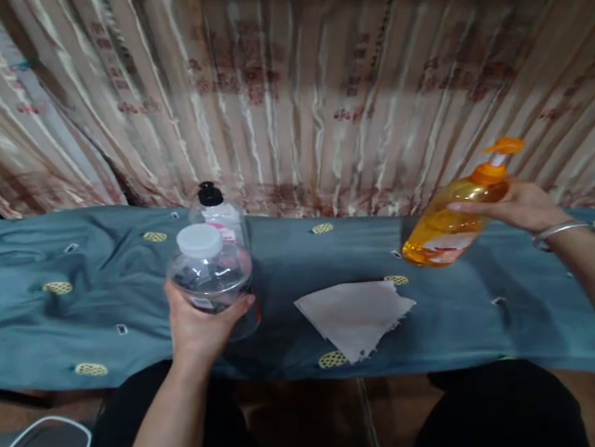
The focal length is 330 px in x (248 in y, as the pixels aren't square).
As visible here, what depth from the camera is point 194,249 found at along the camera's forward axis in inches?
11.49

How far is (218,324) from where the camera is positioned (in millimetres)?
327

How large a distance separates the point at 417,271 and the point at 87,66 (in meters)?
0.923

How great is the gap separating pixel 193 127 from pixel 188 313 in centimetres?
80.2

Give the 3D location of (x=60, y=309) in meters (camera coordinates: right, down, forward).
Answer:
(-0.343, 0.165, 0.459)

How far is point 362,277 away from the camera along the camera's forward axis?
0.531 meters

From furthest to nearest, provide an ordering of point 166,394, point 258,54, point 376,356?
point 258,54 > point 376,356 > point 166,394

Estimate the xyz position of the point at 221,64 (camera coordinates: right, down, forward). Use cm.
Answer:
(-17.4, -47.9, 77.4)

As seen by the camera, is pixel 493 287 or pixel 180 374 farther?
pixel 493 287

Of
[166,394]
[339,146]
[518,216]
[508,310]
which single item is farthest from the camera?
[339,146]

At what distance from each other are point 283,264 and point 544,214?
36.7 cm

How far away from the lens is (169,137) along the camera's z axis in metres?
0.971

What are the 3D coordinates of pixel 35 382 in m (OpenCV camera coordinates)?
(-0.336, 0.271, 0.400)

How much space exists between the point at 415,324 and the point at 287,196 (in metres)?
0.766

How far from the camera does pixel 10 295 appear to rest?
18.13 inches

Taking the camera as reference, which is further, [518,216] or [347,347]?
[347,347]

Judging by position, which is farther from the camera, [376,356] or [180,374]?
[376,356]

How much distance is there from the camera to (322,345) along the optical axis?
16.72 inches

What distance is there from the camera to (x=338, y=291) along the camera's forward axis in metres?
0.496

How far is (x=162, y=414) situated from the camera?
0.274 m

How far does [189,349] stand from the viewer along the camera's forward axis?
1.021ft

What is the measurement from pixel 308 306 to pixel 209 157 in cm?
76.9

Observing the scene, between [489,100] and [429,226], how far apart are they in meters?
0.617
